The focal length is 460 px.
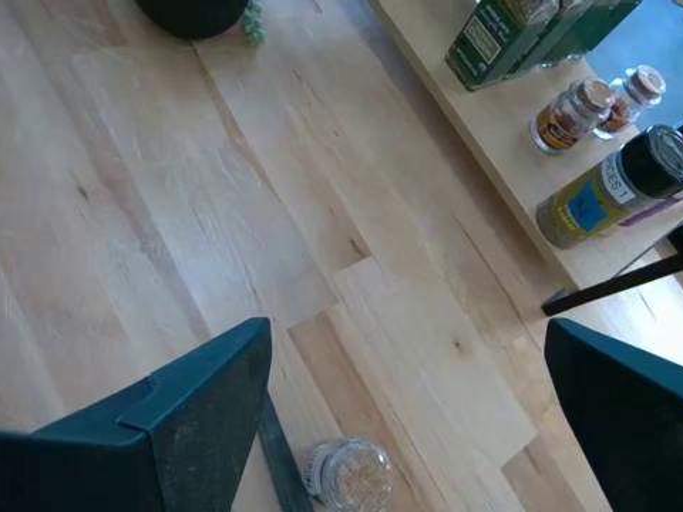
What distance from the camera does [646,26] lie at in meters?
2.199

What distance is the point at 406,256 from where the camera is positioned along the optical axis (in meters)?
0.361

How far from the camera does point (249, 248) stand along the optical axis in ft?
1.071

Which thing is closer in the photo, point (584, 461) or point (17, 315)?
point (17, 315)

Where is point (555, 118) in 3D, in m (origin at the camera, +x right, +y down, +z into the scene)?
(0.176, -0.113, 0.369)

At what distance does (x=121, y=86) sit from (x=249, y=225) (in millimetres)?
140

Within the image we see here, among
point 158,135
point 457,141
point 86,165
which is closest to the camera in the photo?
point 86,165

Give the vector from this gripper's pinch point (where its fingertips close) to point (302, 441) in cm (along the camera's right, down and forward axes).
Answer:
(-4.1, 9.7, 18.1)

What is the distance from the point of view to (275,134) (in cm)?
36.8

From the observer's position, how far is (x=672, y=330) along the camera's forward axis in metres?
0.418

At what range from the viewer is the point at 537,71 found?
16.71 inches

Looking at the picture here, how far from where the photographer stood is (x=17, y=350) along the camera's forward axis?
265 mm

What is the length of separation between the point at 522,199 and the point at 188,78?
279mm

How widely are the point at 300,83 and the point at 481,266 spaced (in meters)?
0.218

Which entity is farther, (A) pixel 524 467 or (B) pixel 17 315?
(A) pixel 524 467

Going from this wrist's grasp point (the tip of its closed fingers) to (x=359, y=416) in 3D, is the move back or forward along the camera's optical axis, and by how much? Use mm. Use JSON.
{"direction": "forward", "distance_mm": 197}

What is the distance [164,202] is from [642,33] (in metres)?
2.652

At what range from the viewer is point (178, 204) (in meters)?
0.324

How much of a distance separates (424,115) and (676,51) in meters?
2.549

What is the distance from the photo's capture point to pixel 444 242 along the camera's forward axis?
0.377 metres

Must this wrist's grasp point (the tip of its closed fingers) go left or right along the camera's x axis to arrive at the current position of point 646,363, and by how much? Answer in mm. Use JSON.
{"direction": "right", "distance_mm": 36}

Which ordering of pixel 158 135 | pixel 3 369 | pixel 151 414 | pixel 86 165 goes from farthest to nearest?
pixel 158 135, pixel 86 165, pixel 3 369, pixel 151 414

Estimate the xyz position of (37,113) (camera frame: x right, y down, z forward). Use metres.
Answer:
(-0.204, -0.096, 0.318)

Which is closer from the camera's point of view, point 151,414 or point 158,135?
point 151,414

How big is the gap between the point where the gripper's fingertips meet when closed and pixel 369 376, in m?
0.218

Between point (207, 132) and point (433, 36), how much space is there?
0.701 feet

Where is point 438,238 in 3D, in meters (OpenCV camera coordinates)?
(0.081, -0.015, 0.377)
